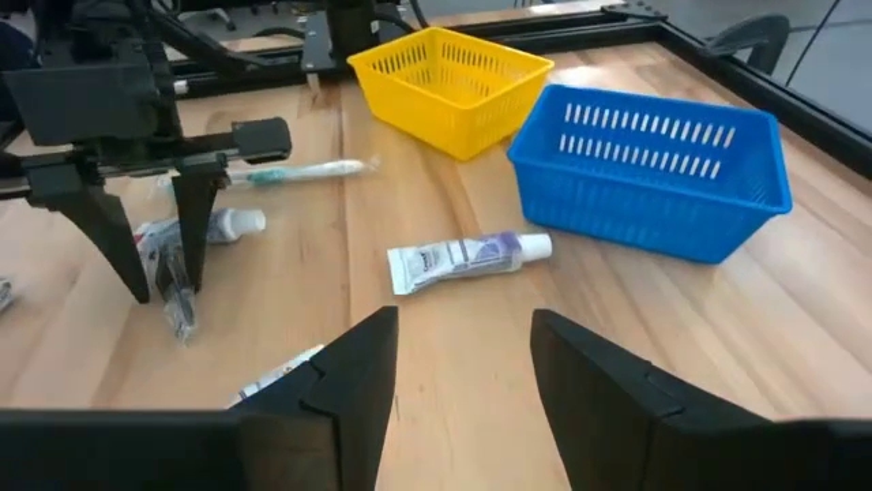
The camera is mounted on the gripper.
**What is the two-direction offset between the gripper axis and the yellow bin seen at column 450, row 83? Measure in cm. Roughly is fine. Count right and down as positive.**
[1, -5]

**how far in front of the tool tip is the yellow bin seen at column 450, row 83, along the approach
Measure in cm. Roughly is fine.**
39

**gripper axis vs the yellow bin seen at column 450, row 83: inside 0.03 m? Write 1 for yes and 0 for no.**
0

